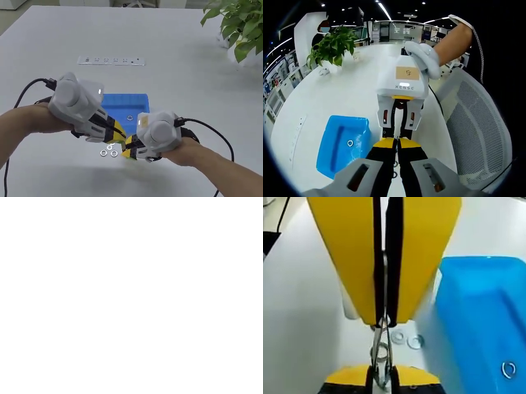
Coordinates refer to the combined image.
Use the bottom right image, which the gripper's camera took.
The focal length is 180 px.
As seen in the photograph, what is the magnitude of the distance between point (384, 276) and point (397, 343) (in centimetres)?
11.5

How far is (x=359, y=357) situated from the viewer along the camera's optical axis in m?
0.152

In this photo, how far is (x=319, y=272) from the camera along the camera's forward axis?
21.9cm

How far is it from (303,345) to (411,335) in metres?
0.102

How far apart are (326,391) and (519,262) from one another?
229mm

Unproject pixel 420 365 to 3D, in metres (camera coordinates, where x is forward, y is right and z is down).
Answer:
(0.151, 0.023, 0.061)

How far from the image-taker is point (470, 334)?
12.7 cm

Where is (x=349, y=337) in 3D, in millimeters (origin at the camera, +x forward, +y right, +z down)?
(164, -41, 39)

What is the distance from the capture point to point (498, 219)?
40.2 cm

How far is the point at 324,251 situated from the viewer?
0.816ft

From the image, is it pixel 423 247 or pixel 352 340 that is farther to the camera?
pixel 352 340

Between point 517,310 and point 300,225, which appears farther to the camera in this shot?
point 300,225

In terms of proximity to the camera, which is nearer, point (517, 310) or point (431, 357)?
point (431, 357)

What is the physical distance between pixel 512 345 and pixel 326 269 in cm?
23.9

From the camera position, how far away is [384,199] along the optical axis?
40.8cm

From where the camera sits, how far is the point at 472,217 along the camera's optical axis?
0.386 meters

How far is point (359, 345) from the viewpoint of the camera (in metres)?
0.159

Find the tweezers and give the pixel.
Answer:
(388, 343)
